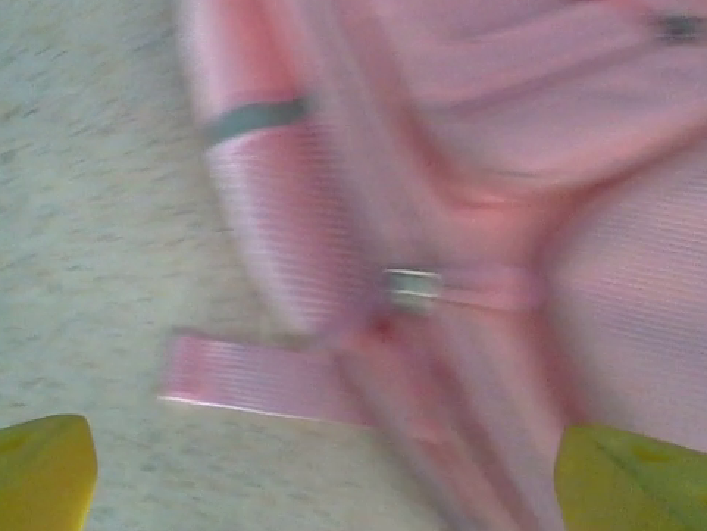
Given the surface at 331,27 and the loose strap located at 265,383, the farther one from the lens is the loose strap located at 265,383.
The surface at 108,181 and the surface at 525,194 differ in depth, and the closer of them is the surface at 525,194.
Of the surface at 156,433 and the surface at 396,109, the lower depth value goes to the surface at 396,109.
Measured from the camera, the surface at 169,447 is 22.3 centimetres away.
Measured from the camera, the surface at 118,139 is 23.3 centimetres away.
